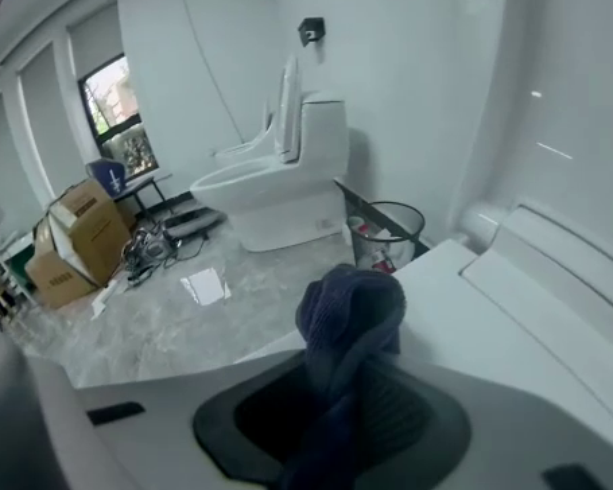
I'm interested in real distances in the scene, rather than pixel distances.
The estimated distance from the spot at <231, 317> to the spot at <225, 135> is 190.8 centimetres.
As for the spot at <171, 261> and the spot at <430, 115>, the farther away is the spot at <171, 261>.
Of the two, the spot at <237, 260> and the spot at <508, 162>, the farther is the spot at <237, 260>.
